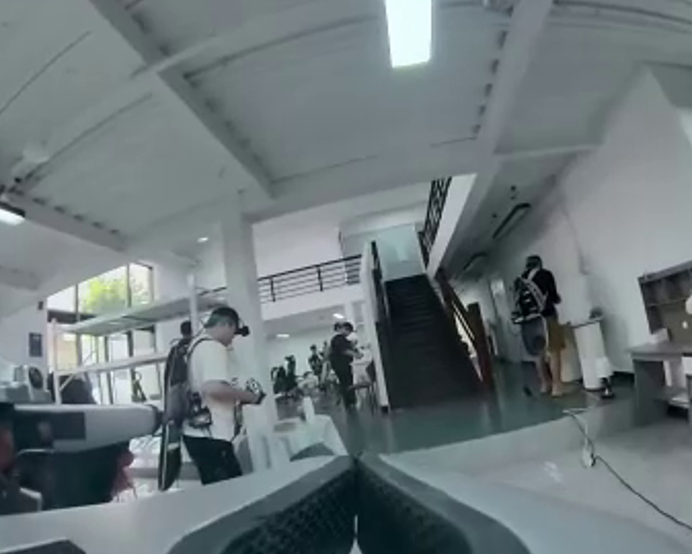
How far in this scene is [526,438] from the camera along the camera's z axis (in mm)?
2358

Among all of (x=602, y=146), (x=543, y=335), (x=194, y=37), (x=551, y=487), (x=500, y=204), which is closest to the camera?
(x=194, y=37)

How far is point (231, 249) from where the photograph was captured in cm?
318.1

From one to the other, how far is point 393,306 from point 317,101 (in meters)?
4.259

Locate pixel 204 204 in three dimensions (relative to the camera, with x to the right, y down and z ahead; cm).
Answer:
(-162.0, -84.9, 336.2)

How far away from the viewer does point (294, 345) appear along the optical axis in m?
6.652

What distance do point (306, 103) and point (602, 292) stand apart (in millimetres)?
3960

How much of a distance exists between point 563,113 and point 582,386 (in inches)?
125.33

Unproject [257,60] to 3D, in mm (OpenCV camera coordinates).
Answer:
(-583, -1441, 1809)

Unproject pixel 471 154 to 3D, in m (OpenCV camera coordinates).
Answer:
(1.267, -1.259, 2.945)

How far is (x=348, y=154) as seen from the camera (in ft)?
9.832

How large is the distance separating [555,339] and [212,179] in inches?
172.93

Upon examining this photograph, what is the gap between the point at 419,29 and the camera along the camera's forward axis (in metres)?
1.281

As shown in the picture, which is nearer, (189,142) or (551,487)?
(551,487)

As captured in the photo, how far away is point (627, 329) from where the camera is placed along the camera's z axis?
2807mm

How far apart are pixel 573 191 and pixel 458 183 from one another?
1.573m

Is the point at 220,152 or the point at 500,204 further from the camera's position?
the point at 500,204

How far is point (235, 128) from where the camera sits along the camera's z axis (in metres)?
2.367

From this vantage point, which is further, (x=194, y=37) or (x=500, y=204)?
(x=500, y=204)

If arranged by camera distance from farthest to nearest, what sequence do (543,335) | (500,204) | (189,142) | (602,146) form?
(500,204)
(543,335)
(602,146)
(189,142)

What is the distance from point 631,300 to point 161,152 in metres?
4.955

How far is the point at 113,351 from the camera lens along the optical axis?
7336mm

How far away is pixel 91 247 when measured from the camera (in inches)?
126.07
